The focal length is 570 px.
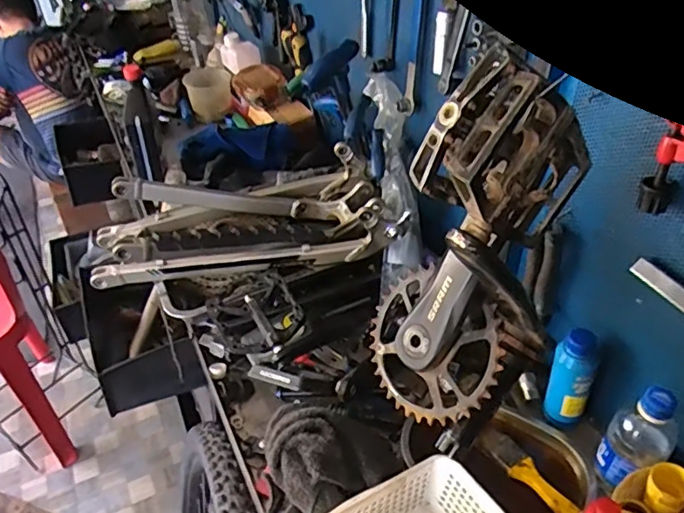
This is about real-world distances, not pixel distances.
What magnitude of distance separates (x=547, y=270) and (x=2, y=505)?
44.08 inches

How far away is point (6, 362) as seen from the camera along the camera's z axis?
4.790 feet

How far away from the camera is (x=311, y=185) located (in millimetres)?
945

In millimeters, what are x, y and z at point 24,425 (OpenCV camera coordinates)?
(-955, 508, 1706)

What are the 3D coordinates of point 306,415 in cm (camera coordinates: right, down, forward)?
(-3.9, 17.8, 63.3)

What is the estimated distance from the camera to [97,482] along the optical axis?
1.573 metres

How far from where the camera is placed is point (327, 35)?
110.8 cm

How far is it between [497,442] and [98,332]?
830 mm

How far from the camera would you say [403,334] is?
0.494m

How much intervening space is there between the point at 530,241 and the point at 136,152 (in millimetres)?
836

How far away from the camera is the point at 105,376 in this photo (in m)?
0.976

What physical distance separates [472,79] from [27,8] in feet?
8.637

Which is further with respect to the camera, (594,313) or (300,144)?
(300,144)

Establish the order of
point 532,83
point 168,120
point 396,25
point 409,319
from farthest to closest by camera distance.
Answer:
point 168,120
point 396,25
point 409,319
point 532,83

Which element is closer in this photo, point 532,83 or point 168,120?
point 532,83

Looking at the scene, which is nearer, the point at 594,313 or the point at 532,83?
the point at 532,83

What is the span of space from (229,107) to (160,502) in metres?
1.073

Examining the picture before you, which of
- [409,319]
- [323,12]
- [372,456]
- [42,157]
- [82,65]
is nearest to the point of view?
[409,319]

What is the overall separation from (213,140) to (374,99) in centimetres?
35.7

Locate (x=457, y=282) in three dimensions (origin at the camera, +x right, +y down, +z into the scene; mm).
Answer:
(93, 21, 457)

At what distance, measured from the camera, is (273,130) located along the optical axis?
1.152 metres

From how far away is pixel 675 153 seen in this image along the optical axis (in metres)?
0.494

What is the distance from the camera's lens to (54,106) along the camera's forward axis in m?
2.217
